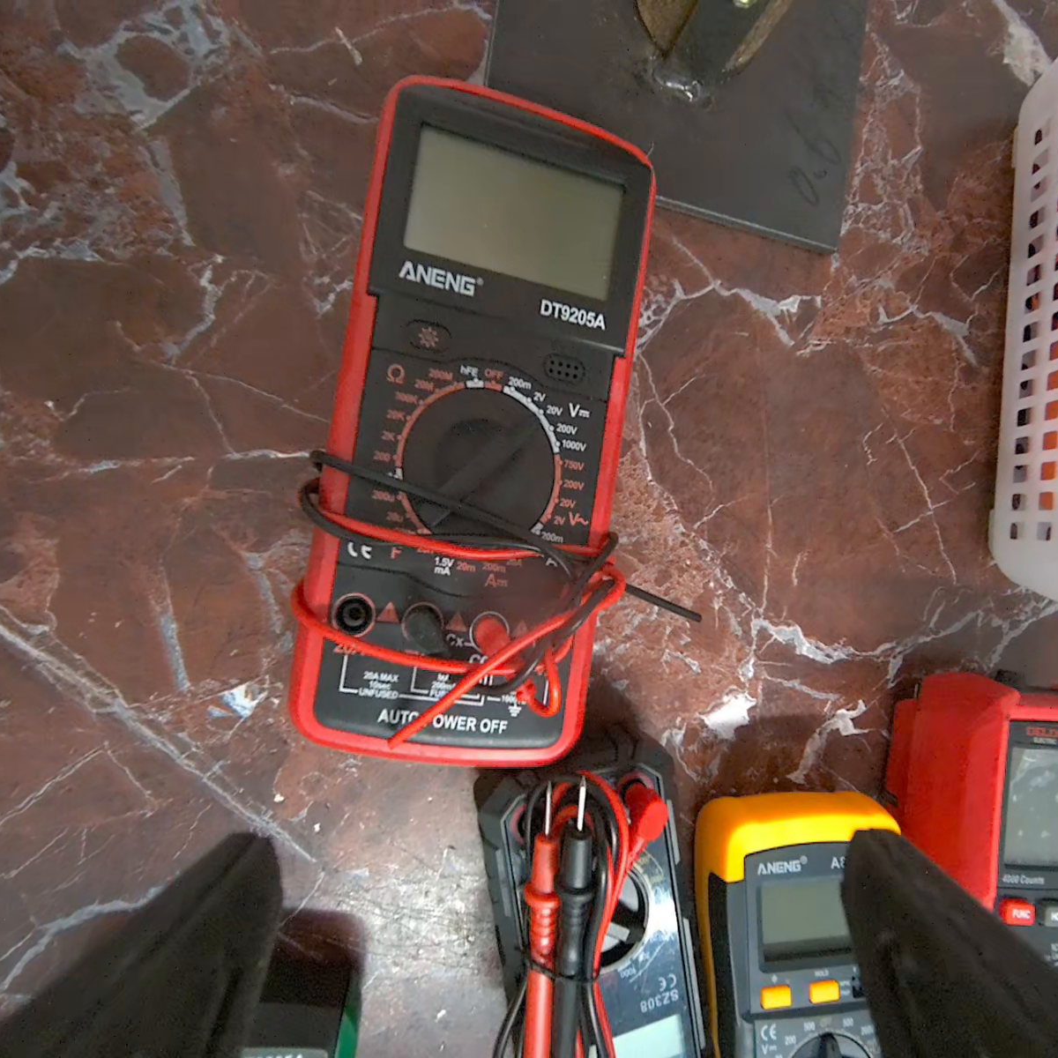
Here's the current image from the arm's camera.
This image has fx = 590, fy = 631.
Query: Looking from the camera, where would a wedge on the red-cased multimeter at <1024, 777> stop it from drifting sideways into the red-and-black multimeter at <512, 200>, left or right?
Result: left
Query: If a sheet were pulled sideways across the picture so it covered the red-cased multimeter at <1024, 777> before the red-and-black multimeter at <512, 200>, which side would it come from, left or right?
Result: right
Query: Moving your eyes downward from the top of the picture, which do you hit first: the red-and-black multimeter at <512, 200> or the red-cased multimeter at <1024, 777>?
Result: the red-and-black multimeter
Query: If the items were listed from top to bottom as they appear in the image, would the red-cased multimeter at <1024, 777> come after the red-and-black multimeter at <512, 200>?
Result: yes
